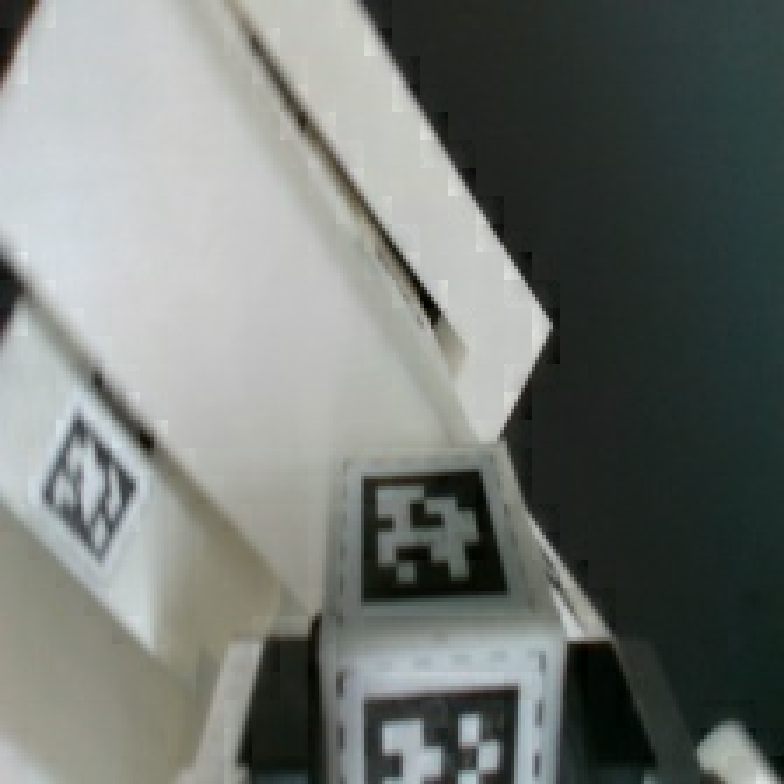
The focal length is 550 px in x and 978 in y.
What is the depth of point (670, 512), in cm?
23.6
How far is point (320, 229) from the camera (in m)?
0.09
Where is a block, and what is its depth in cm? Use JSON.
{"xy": [442, 645], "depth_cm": 6.4}
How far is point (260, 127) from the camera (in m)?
0.08
